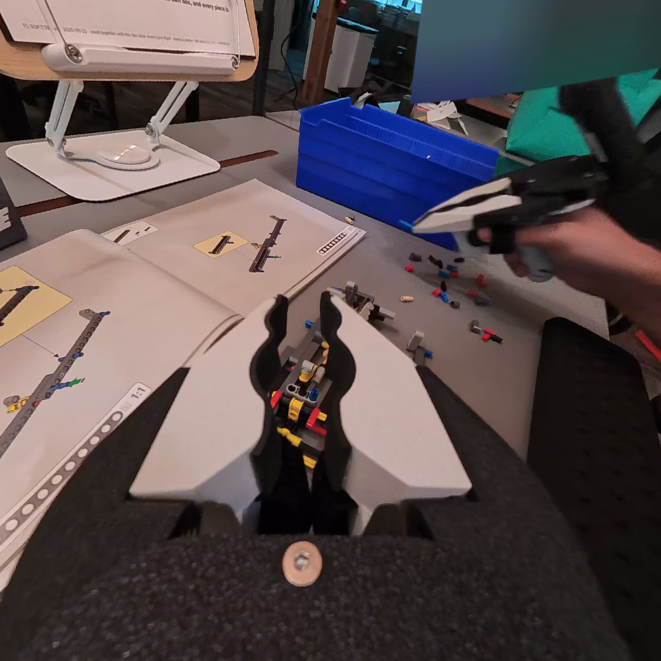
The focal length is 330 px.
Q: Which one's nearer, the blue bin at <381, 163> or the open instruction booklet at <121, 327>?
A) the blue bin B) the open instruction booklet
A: B)
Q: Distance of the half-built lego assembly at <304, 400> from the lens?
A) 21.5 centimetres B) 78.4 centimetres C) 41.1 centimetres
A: A)
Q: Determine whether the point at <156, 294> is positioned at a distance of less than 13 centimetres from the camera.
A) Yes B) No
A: B)
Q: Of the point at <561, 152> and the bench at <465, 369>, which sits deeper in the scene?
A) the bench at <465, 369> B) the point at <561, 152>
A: B)
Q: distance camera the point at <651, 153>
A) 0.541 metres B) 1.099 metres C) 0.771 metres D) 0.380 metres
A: B)
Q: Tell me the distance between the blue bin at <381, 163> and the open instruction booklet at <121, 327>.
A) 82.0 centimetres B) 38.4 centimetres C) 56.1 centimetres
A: B)
